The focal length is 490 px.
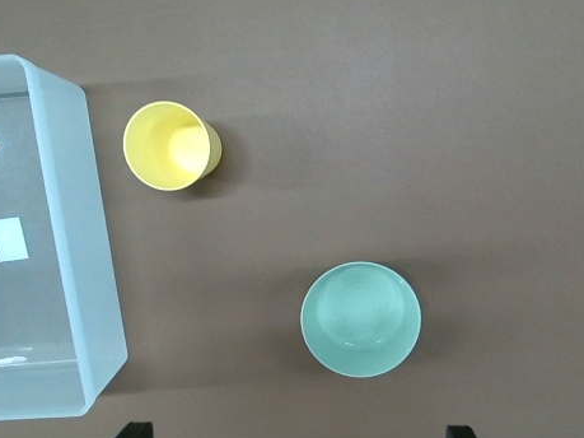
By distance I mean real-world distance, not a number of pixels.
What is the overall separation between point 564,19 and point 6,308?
0.651m

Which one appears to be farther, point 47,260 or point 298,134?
point 47,260

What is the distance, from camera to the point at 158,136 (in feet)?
1.640

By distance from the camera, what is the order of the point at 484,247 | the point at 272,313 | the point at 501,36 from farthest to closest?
the point at 272,313 > the point at 484,247 > the point at 501,36

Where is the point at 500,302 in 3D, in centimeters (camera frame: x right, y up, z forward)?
(22.4, -8.9, 50.7)

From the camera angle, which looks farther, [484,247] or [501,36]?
[484,247]

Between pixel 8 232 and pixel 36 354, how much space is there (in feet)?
0.460

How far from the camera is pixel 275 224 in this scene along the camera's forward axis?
52.4cm

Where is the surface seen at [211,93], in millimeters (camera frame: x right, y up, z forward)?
(-79, 125, 510)

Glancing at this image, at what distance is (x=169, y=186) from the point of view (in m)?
0.484

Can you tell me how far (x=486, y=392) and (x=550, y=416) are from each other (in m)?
0.079

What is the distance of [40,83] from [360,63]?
28.5 centimetres

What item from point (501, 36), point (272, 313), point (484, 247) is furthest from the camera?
point (272, 313)

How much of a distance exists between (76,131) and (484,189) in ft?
1.335

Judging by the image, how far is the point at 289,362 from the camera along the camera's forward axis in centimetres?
54.5

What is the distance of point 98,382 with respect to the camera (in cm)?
48.5

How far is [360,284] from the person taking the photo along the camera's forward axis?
0.520 metres

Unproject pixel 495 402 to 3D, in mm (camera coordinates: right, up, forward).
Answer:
(228, -206, 524)

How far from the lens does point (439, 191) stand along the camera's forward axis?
49.7 cm

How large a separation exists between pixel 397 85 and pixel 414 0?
7.9 cm

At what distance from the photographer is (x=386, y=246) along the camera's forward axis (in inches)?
20.21

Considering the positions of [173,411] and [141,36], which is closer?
[141,36]

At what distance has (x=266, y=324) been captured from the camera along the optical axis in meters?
0.542
